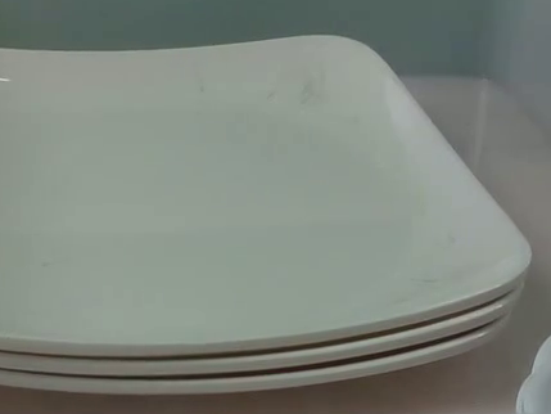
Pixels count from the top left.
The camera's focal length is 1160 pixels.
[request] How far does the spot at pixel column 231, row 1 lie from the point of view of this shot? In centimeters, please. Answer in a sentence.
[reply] The range from the camera to the spot at pixel column 231, row 1 is 59.1 centimeters.
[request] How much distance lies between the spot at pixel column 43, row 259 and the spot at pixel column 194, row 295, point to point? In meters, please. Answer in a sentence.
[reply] The direct distance between the spot at pixel column 43, row 259 and the spot at pixel column 194, row 295 works out to 0.058 meters.
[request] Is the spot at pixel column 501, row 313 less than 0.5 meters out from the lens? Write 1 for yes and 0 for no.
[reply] 1
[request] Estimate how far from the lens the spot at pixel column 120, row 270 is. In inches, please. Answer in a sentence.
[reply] Looking through the camera, the spot at pixel column 120, row 270 is about 16.1 inches away.
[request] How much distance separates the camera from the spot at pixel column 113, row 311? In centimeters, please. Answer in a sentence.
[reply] From the lens, the spot at pixel column 113, row 311 is about 38.3 centimeters away.
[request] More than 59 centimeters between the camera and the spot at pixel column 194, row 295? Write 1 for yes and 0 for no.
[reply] 0
